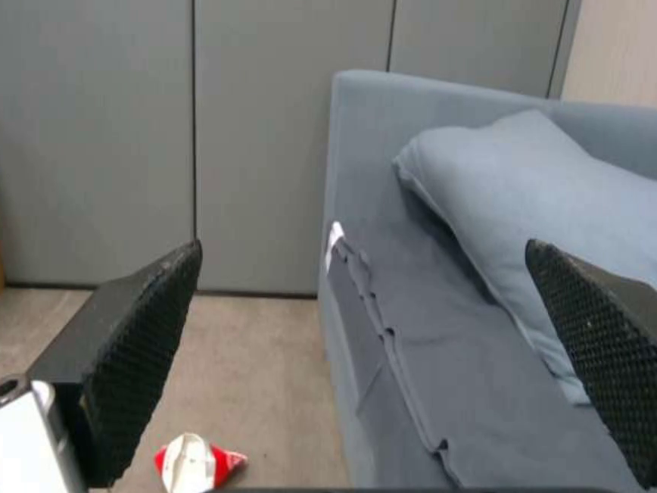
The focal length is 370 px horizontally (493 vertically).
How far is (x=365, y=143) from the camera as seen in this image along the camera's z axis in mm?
1040

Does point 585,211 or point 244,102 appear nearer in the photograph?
point 585,211

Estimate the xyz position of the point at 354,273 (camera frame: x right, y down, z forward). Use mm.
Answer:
(50, 39, 713)

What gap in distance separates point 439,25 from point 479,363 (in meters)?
0.945

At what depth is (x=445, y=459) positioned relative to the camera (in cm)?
35.2

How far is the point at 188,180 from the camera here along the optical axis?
1.165 metres

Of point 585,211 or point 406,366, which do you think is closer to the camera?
point 406,366

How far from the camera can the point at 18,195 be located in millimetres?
1085

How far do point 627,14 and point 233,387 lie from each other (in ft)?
4.366

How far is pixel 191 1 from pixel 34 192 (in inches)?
24.86

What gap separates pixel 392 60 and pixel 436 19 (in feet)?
0.538

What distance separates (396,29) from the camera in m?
1.141

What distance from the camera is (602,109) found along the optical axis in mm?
993

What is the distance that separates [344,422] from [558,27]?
3.869ft

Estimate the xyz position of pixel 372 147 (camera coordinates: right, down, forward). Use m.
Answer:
(0.122, -0.211, 1.044)

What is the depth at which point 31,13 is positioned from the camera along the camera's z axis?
0.970 meters

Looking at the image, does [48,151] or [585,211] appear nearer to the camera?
[585,211]

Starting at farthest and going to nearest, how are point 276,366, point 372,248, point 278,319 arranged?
point 278,319 > point 276,366 > point 372,248

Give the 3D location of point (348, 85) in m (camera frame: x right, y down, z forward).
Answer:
(0.055, -0.334, 1.017)

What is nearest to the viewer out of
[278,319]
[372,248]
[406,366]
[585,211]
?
[406,366]

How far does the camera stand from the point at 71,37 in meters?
1.001

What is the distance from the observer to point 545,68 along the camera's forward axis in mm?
1240

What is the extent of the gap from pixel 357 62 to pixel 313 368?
706 millimetres
